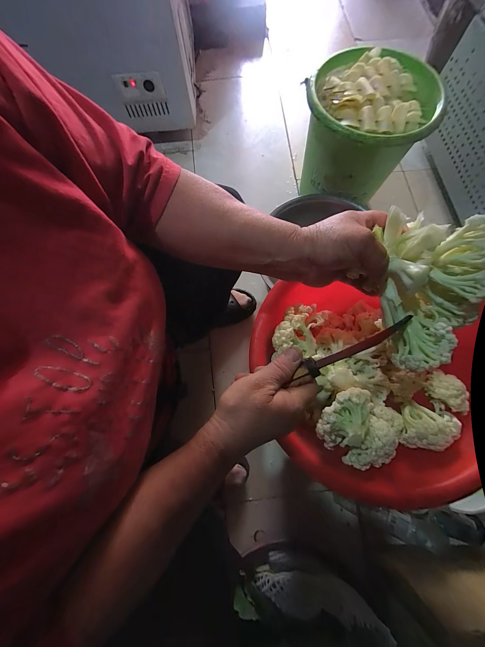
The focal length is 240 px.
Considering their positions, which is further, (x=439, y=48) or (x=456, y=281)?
(x=439, y=48)

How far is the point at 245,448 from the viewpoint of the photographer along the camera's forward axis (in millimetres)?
211

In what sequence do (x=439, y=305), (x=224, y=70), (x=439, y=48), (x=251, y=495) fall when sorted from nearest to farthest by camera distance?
(x=439, y=305), (x=251, y=495), (x=439, y=48), (x=224, y=70)

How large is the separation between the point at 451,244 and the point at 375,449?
267mm

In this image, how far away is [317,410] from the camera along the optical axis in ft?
1.298

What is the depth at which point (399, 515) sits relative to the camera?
0.532 metres

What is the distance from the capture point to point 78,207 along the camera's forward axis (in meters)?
0.174

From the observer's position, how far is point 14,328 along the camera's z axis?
0.509 ft

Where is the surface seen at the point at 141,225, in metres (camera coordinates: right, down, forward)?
(-0.109, -0.105, 0.257)

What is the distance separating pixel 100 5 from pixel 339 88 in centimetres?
67.0

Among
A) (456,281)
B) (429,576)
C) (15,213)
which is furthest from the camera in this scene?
(429,576)

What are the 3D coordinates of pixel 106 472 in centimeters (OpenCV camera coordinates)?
(-10.2, 11.2, 18.0)

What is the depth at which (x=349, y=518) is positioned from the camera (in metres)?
0.595

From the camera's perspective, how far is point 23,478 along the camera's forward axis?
0.139 m

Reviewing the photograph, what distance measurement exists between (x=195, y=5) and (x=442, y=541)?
2162 millimetres

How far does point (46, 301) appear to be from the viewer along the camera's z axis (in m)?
0.169

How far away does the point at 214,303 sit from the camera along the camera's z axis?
655 mm

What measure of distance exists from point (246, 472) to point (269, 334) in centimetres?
41.0

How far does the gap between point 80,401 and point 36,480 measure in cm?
4.7

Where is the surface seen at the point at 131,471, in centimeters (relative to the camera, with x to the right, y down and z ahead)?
(-9.6, 12.9, 20.7)

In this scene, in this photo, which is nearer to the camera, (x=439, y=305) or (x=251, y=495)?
(x=439, y=305)

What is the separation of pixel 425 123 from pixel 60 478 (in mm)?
856

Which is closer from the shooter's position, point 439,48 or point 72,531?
point 72,531
